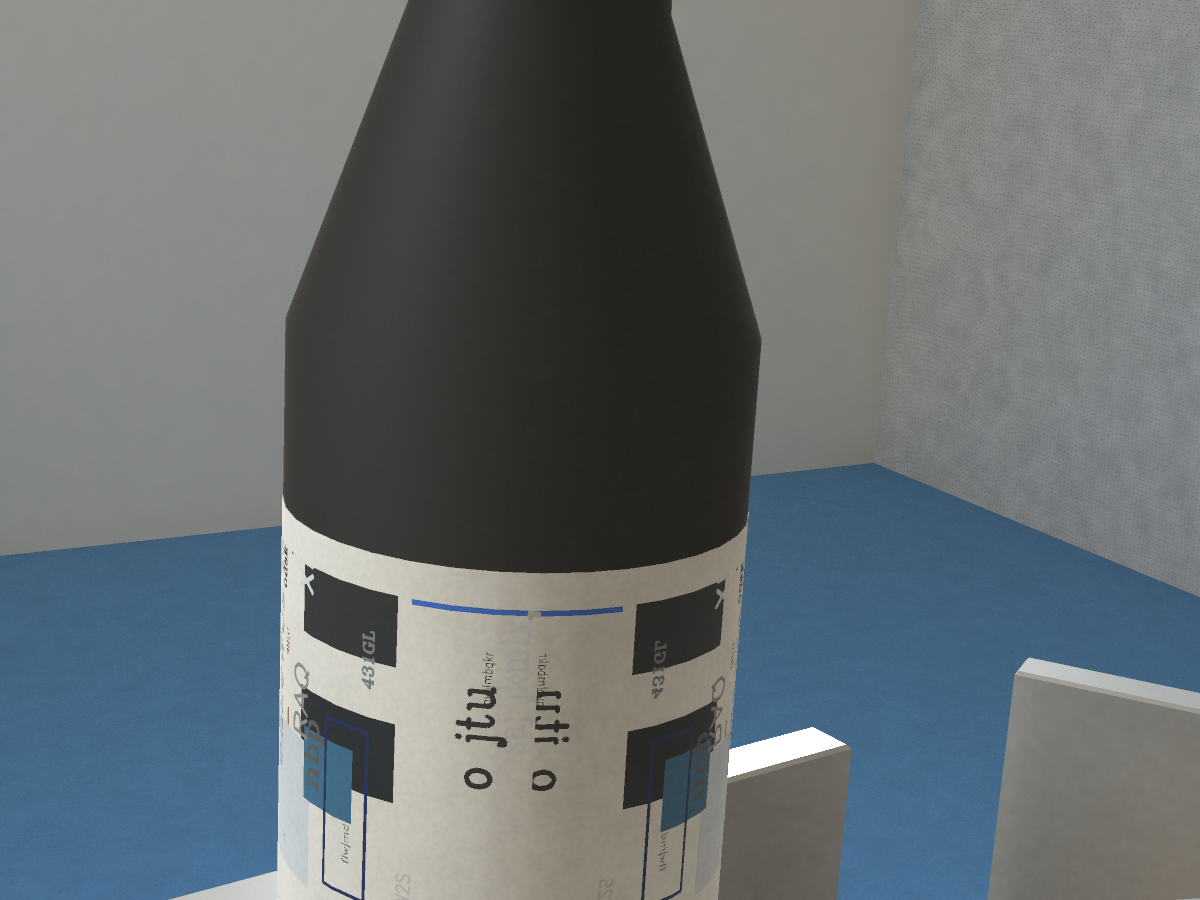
how far away is pixel 217,212 from the camera in this shot
(Unit: cm)
=> 371
Please report the distance between the lens and pixel 291,75. (Unit: cm)
=> 372
What's the z-distance of pixel 996,349 from the camera? (Unit: cm)
=> 430
How far away from the viewer does pixel 908,278 sit? (Unit: cm)
=> 456
Compute the depth of pixel 579,482 in camera coordinates. (Unit: cm)
=> 21
How much is the distance from pixel 579,482 to pixel 996,349? (Unit: cm)
=> 420
how far away is pixel 694,822 from pixel 217,212
(Unit: cm)
=> 360
